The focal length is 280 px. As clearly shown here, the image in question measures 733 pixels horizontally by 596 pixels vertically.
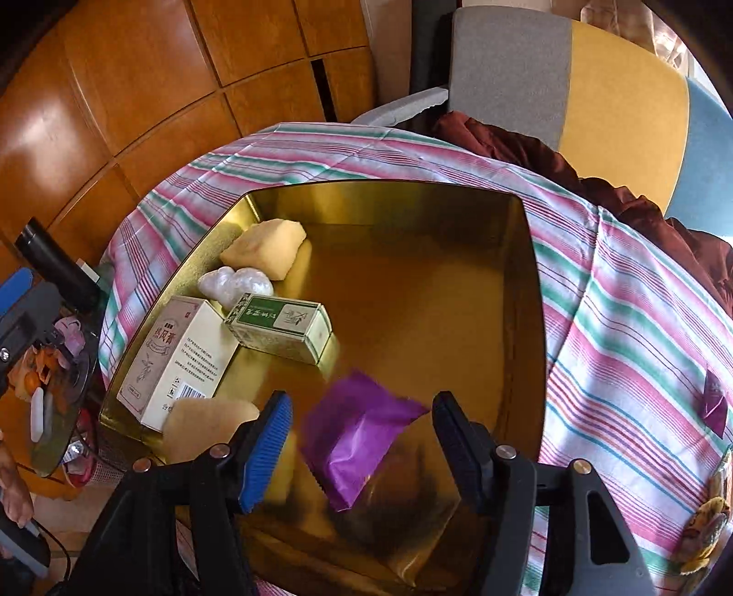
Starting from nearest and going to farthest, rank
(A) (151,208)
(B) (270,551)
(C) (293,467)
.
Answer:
1. (B) (270,551)
2. (C) (293,467)
3. (A) (151,208)

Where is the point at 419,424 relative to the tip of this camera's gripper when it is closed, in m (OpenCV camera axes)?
(0.035, 0.028, 0.033)

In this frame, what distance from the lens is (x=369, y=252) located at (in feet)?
0.820

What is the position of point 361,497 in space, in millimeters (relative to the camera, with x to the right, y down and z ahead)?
(0, 105, 144)

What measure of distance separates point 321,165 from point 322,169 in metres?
0.010

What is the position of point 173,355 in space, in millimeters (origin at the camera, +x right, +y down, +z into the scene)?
(-123, 24, 155)

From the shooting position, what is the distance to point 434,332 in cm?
19.5

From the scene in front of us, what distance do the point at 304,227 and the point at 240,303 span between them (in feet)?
0.424

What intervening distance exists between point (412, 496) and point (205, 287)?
0.220 m

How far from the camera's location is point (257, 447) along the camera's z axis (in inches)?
3.09

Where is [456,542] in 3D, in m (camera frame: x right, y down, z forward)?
(0.055, 0.127, 0.118)

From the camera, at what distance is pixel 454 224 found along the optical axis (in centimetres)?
23.5

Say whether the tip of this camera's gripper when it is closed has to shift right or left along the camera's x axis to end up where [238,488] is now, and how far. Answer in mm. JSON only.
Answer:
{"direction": "left", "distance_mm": 35}

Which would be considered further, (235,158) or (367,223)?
(235,158)

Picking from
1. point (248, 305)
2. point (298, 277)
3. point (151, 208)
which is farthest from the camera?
point (151, 208)

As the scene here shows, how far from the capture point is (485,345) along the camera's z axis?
0.181 meters

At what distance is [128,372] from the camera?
158 millimetres

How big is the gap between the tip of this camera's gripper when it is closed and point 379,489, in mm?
66

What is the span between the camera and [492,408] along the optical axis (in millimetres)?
158

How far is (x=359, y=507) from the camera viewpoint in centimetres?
14.0

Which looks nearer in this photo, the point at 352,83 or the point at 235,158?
the point at 235,158

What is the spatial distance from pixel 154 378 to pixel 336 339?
0.442ft

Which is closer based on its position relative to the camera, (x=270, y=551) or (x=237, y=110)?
(x=270, y=551)

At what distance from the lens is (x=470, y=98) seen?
2.060ft

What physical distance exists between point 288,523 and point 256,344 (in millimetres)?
129

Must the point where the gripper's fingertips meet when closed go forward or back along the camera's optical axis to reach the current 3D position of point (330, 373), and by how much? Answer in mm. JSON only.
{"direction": "forward", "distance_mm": 63}

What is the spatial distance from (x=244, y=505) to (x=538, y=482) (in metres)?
0.084
